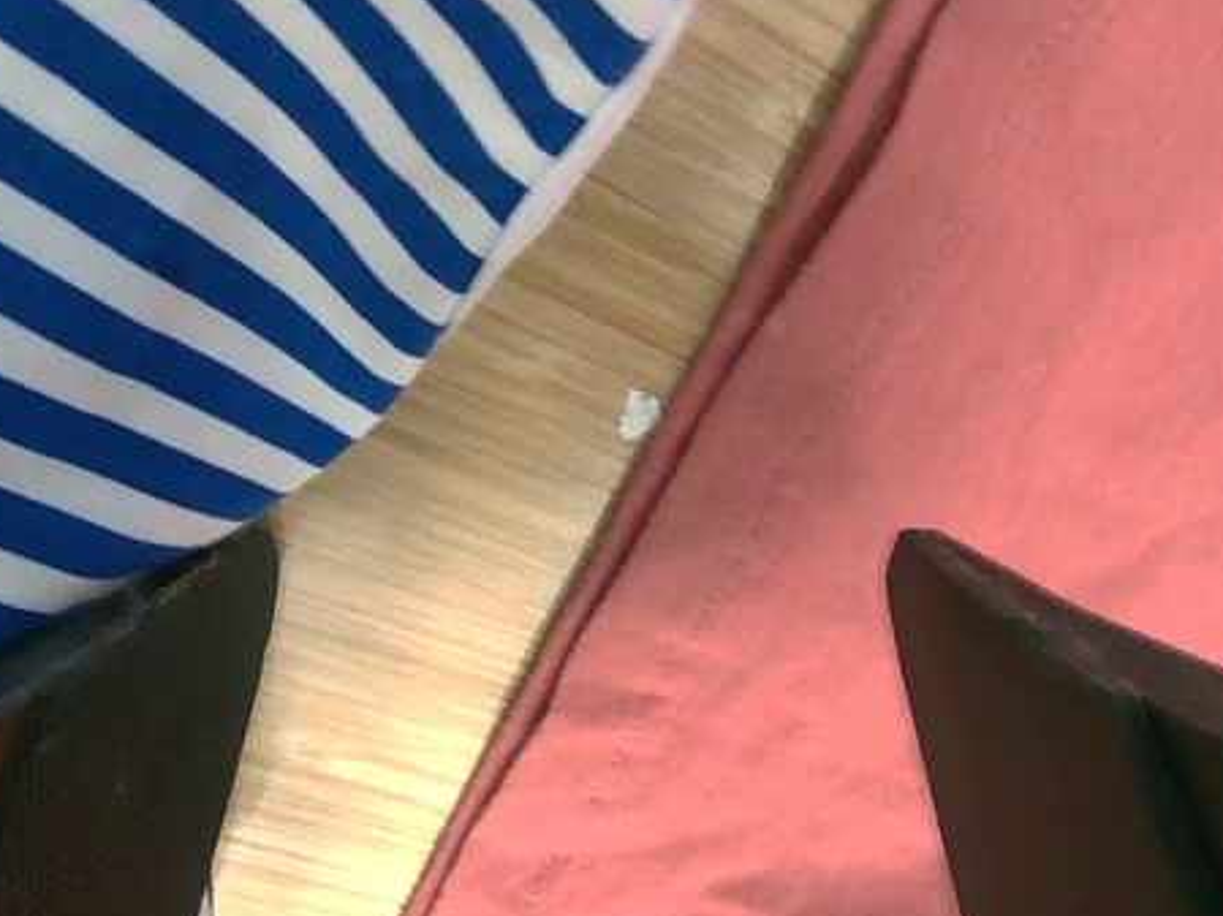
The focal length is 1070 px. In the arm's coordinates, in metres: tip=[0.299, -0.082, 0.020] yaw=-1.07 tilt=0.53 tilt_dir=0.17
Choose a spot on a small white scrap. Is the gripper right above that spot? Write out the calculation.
Small white scrap: at (640, 425)
Where the gripper would land: (576, 514)
Offset right in the picture ≈ 0.009 m
Offset up in the picture ≈ 0.014 m
Picture right, in the arm's axes = (cos(yaw), sin(yaw)) = (cos(-1.07), sin(-1.07)) = (0.480, -0.877)
Picture up, in the arm's axes = (-sin(yaw), cos(yaw)) = (0.877, 0.480)
Move = offset right * picture right + offset up * picture up = 0.009 * (0.480, -0.877) + 0.014 * (0.877, 0.480) = (0.017, -0.001) m
Target = tip + move = (0.299, -0.082) + (0.017, -0.001) = (0.316, -0.083) m
Distance to move = sqrt(0.017^2 + (-0.001)^2) = 0.017 m
Lined up (within 0.02 m)? 0.017 < 0.02, so yes
